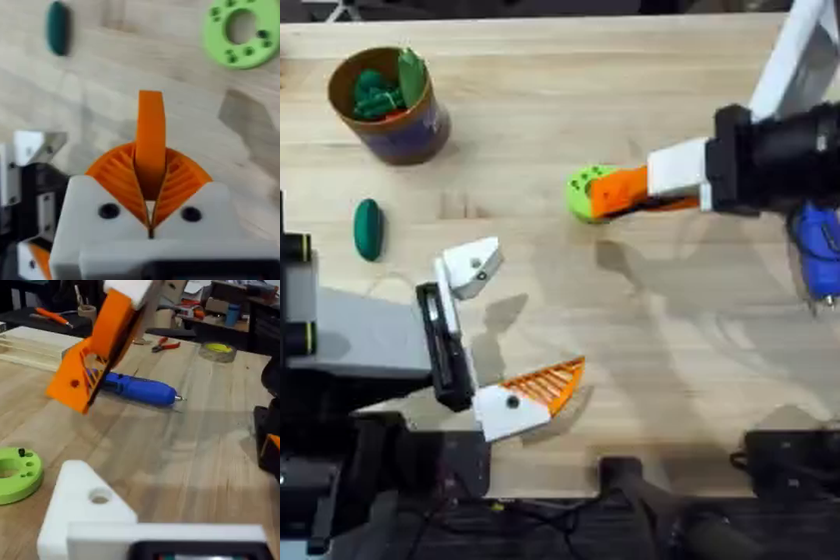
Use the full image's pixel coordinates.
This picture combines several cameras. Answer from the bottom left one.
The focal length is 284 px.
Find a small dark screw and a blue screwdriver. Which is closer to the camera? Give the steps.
Small dark screw: pixel (22, 452), depth ≈ 37.4 cm
Blue screwdriver: pixel (141, 388), depth ≈ 54.7 cm
Comparison: 37.4 < 54.7
Answer: small dark screw
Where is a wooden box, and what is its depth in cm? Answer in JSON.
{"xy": [32, 346], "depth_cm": 66.4}
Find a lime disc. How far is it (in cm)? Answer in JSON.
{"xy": [5, 473], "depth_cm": 37.1}
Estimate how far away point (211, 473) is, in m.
0.414
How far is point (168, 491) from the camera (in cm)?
37.6
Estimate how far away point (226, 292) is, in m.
1.814
